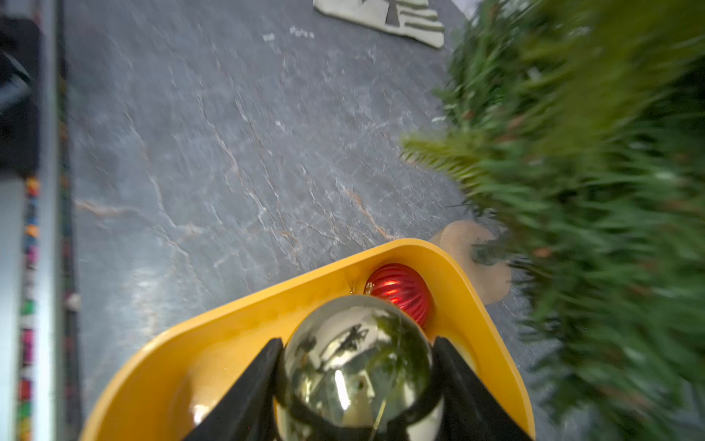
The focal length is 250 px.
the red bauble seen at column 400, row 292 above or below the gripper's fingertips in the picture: above
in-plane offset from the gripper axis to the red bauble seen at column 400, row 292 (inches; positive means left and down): (-1.4, 2.0)
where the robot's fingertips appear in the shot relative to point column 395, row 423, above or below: above
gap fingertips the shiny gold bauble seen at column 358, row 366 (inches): 1.2
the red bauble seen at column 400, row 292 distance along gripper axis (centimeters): 8.7
